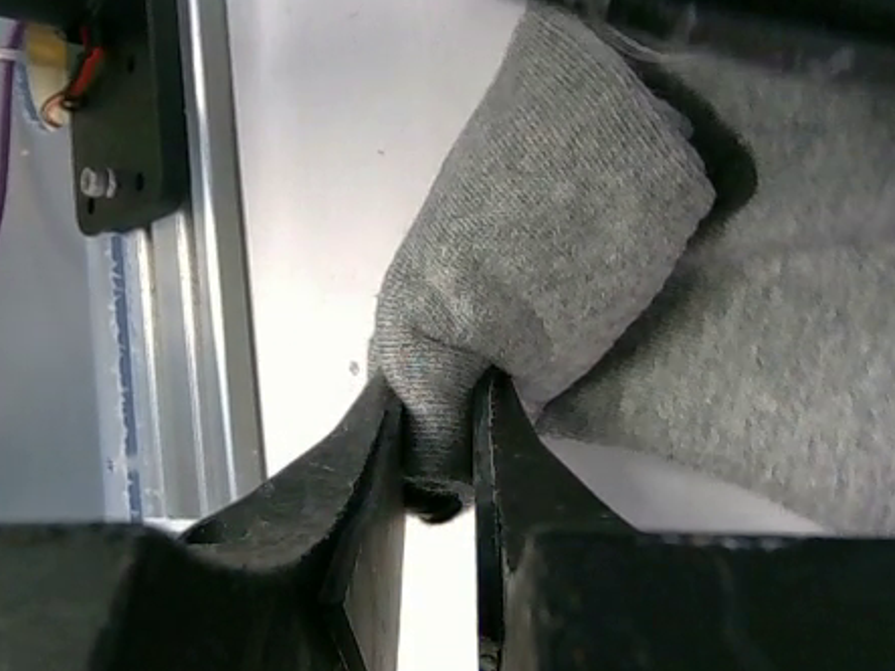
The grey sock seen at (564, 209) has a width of 3.9 centimeters.
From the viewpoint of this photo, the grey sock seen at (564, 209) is 12.5 centimeters away.
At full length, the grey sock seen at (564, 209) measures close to 7.2 centimeters.
